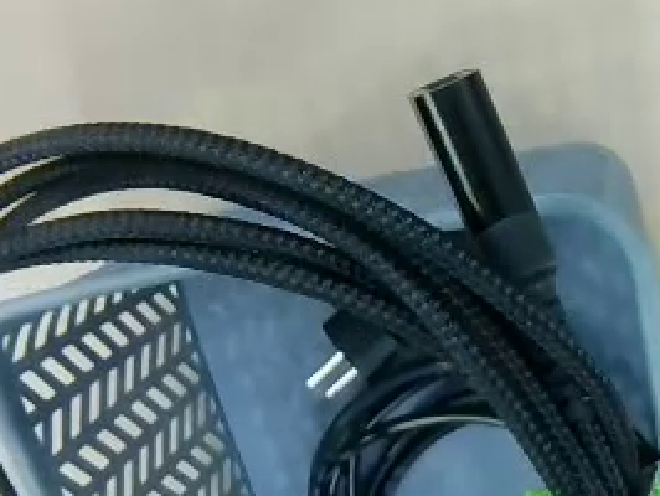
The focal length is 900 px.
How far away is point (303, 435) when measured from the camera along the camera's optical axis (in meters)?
0.406

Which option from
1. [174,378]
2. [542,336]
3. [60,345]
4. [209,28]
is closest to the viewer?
[542,336]

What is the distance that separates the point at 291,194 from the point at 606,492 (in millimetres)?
67

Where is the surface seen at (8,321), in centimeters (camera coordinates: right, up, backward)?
(-10.9, -2.2, -29.2)

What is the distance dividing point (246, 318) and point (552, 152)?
0.501 ft

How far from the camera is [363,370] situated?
0.353 meters

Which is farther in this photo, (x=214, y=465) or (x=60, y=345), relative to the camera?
(x=214, y=465)

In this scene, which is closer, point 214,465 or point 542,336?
point 542,336

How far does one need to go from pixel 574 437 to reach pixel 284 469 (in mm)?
299

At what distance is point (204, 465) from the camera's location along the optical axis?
0.396 meters

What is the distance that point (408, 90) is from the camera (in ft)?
1.130

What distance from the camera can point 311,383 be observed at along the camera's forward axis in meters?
0.378

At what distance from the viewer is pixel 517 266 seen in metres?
0.133

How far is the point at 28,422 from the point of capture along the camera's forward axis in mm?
307

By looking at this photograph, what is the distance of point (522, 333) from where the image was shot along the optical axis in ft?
0.429

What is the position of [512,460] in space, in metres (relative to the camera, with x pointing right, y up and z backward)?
(0.077, -0.091, -0.374)

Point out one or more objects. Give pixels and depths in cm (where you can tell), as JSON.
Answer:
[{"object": "blue-grey basket", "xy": [142, 455], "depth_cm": 35.9}, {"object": "coiled cord", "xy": [430, 318]}]
